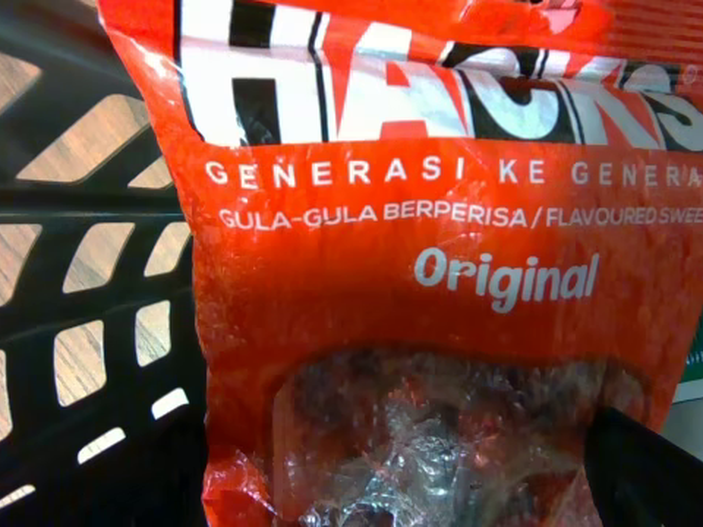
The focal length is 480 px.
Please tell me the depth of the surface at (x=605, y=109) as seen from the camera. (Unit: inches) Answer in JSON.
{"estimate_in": 2.8}
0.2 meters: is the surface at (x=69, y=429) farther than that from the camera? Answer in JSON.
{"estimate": false}
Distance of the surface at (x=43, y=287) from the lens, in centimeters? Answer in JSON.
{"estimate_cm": 10.2}
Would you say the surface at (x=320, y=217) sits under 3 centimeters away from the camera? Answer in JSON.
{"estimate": false}
